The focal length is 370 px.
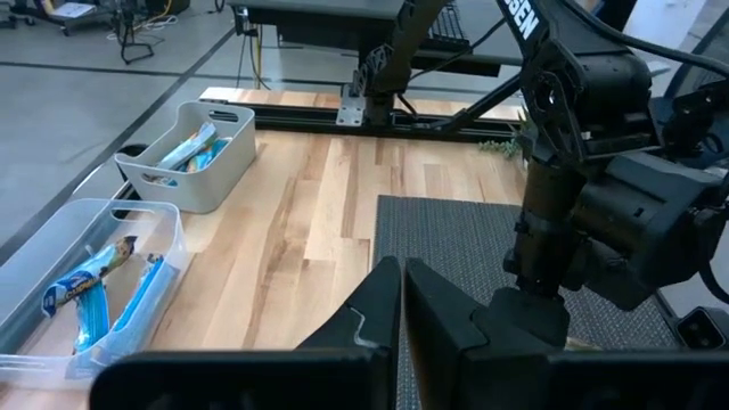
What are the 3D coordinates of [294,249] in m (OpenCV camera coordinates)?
(-0.100, 0.056, 0.503)

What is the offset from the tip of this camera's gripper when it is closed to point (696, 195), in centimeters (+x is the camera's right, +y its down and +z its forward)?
(17.5, -2.7, 9.6)

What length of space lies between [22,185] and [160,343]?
2.130 m

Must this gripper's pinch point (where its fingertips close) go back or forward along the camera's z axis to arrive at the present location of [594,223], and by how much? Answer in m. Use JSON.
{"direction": "forward", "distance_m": 0.140}

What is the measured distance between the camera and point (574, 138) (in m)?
0.246

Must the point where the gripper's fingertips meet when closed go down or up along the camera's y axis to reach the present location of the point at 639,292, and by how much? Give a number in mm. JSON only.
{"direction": "down", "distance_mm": 48}

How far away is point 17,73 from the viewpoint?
9.173 feet

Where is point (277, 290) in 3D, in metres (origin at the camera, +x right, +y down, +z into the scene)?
(-0.111, 0.101, 0.452)

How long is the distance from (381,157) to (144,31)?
4.029 meters

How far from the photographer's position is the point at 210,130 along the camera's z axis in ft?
1.989

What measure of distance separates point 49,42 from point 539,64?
4435 mm

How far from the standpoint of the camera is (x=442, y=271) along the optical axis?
48.6 centimetres

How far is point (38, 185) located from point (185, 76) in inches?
54.93

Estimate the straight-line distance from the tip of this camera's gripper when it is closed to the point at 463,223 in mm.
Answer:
466

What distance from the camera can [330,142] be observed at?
0.709 meters

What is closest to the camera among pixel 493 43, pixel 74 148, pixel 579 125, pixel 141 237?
pixel 579 125

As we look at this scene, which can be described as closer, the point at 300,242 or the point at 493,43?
the point at 300,242

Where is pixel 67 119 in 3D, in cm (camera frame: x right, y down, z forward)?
(-193.2, -57.7, 235.2)

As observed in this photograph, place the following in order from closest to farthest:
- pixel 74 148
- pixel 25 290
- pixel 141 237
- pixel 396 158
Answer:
pixel 25 290 < pixel 141 237 < pixel 396 158 < pixel 74 148

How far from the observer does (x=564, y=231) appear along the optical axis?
29.9cm

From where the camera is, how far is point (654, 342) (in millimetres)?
419

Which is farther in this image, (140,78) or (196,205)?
(140,78)

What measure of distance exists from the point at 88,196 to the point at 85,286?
1.784 metres

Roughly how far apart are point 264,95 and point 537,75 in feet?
2.269

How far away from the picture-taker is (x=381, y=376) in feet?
0.115

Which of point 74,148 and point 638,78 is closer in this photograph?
point 638,78

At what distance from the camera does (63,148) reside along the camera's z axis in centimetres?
210.3
